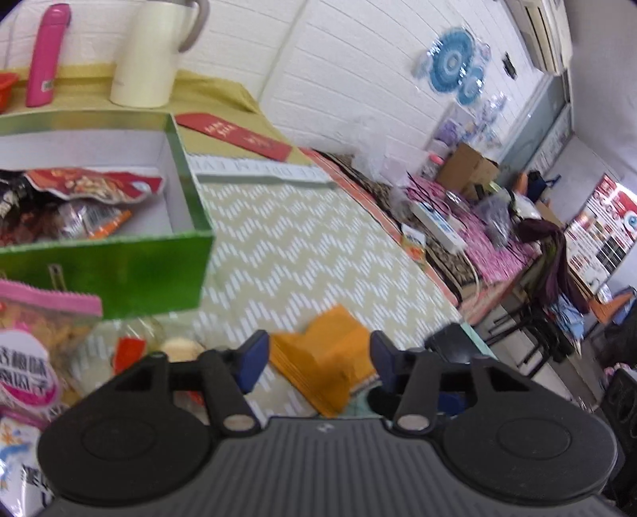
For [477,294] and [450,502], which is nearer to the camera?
[450,502]

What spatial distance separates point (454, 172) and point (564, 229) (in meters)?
1.538

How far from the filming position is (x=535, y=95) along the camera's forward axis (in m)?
1.444

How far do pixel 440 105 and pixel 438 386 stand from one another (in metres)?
1.306

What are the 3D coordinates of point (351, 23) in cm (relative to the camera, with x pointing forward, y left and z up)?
(61.3, -6.4, 66.1)

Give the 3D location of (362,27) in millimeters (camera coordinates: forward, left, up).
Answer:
(637, -97, 671)

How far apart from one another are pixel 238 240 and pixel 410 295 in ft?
0.648

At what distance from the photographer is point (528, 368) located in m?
1.613

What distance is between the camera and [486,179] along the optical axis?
134.8 centimetres

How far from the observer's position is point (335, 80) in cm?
74.7

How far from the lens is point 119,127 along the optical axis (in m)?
0.228

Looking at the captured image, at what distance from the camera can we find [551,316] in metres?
1.182

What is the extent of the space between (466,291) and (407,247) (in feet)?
0.585

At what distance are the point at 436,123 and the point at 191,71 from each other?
3.396ft

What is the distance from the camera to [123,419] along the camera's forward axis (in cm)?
5.0

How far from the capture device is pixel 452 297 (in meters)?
0.576

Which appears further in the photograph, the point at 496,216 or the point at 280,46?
the point at 496,216

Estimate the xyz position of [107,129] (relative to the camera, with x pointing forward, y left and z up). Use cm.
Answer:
(22.0, 23.0, 14.1)

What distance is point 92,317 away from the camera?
104 mm

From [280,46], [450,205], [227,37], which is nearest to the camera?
[227,37]

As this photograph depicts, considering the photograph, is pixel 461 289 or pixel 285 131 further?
pixel 285 131

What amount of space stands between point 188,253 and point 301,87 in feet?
2.411

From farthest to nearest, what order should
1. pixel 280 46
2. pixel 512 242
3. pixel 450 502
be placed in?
pixel 512 242 > pixel 280 46 > pixel 450 502
